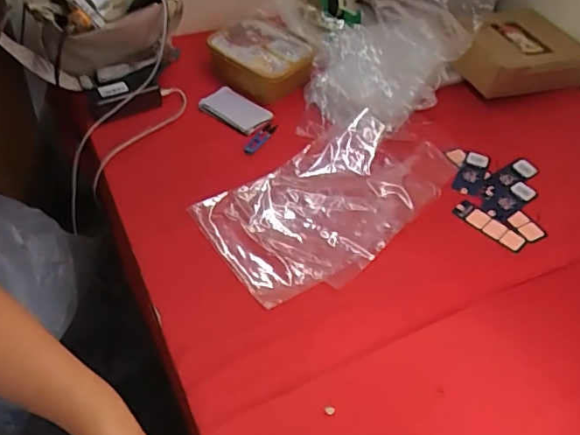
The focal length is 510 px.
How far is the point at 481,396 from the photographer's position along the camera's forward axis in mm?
666

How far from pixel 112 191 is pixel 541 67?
914mm

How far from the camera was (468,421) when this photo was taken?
0.641 meters

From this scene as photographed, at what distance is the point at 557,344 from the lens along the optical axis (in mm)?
722

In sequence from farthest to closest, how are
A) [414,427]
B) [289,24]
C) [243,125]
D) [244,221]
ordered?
[289,24] → [243,125] → [244,221] → [414,427]

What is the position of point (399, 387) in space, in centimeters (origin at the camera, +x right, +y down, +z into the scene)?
(13.9, 21.7, 65.6)

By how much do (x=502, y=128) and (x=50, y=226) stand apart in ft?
3.012

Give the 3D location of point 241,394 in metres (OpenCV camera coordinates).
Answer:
(-0.060, 0.220, 0.630)

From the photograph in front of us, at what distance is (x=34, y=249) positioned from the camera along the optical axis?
0.921 m

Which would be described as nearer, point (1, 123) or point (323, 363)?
point (323, 363)

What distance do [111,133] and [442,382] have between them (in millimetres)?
705

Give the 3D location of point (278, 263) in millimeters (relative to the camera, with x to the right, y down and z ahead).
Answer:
(-18, 70, 778)

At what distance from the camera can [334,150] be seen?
3.037 ft

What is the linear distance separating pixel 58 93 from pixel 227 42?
0.361 meters

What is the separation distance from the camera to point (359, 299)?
0.736 metres

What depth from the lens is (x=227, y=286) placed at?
72.6 centimetres

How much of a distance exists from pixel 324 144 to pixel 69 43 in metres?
0.514

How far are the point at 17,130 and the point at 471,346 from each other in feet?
3.119

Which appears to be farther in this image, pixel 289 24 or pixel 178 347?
pixel 289 24

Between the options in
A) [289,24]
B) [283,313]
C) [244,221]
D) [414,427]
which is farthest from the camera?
[289,24]

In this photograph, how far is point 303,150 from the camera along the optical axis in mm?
918

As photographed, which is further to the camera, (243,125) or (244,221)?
(243,125)

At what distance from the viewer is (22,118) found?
101.6 cm
